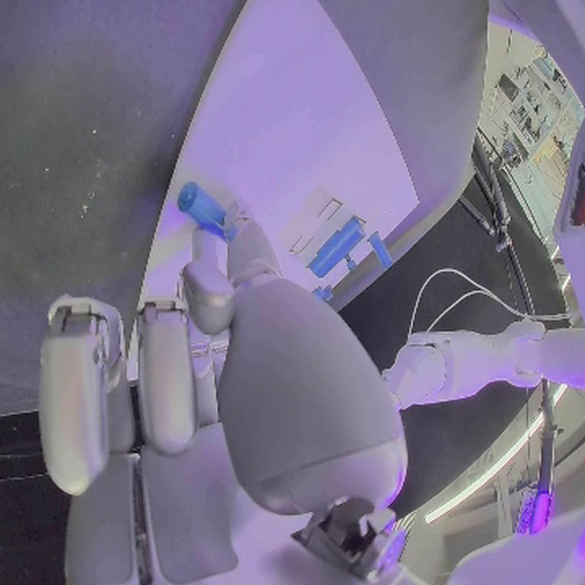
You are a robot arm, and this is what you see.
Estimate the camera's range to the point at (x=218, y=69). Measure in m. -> 0.066 meters.
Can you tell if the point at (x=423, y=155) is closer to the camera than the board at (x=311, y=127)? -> No.
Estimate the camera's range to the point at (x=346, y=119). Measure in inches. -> 5.0 inches.
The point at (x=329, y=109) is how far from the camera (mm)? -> 114 millimeters.
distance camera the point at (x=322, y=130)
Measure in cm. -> 12.4 centimeters.
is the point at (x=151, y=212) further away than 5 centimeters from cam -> Yes.
